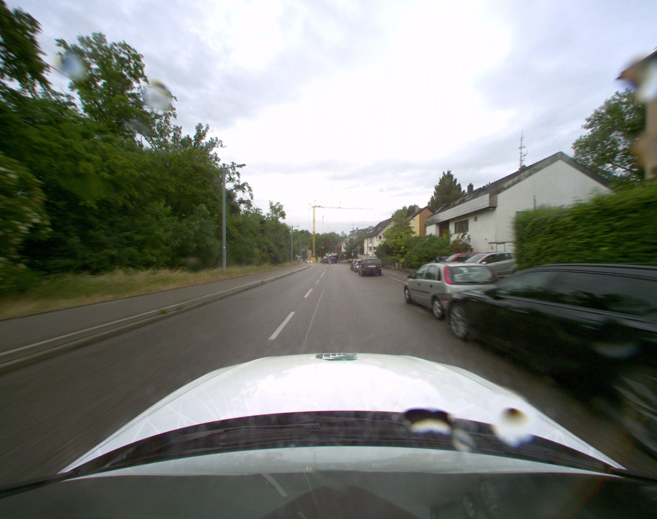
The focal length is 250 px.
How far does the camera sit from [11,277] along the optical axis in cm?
718

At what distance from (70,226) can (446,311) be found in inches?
670

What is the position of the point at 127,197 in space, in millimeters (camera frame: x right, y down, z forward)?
(-11192, -3430, 14233)

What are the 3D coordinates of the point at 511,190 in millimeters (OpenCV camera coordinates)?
(14383, -5361, 19483)

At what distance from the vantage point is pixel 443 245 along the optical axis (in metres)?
22.9

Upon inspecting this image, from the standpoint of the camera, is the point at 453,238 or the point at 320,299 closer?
the point at 320,299

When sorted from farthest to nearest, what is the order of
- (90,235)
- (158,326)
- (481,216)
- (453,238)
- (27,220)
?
(453,238)
(481,216)
(90,235)
(27,220)
(158,326)

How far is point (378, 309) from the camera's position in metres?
7.59

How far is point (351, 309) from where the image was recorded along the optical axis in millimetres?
7659

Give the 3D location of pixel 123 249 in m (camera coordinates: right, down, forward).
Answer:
(-11.52, -0.54, 14.35)

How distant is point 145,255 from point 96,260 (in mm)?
2836

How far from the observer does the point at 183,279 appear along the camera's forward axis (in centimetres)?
1386

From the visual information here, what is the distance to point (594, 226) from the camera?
6758 mm

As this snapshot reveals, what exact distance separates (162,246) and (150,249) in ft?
5.50

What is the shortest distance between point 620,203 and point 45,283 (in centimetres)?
1869

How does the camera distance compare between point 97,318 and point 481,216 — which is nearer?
point 97,318

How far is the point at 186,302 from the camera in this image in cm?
875

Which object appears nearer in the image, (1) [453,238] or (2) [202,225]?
(2) [202,225]

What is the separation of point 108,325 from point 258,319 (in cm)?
327

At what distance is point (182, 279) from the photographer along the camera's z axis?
46.6 feet

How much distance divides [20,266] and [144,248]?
9.24 m

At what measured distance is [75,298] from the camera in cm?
940

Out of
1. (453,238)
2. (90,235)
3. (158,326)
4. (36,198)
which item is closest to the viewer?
(158,326)
